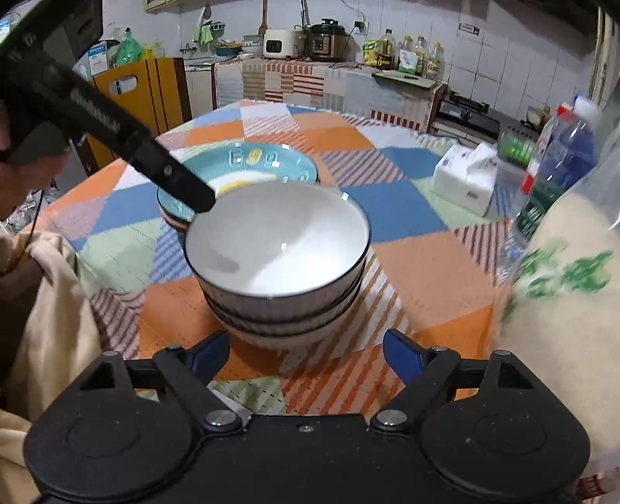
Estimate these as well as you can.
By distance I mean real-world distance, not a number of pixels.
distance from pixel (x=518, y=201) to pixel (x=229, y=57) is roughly 2.007m
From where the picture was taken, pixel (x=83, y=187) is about 0.435m away.
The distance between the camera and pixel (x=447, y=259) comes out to 0.306m.
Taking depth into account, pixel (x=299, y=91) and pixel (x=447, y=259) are 1.429m apart.
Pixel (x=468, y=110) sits 1.069m from the camera.
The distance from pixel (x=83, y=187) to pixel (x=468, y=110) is 1.500m.
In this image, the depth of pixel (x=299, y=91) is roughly 1.351m.
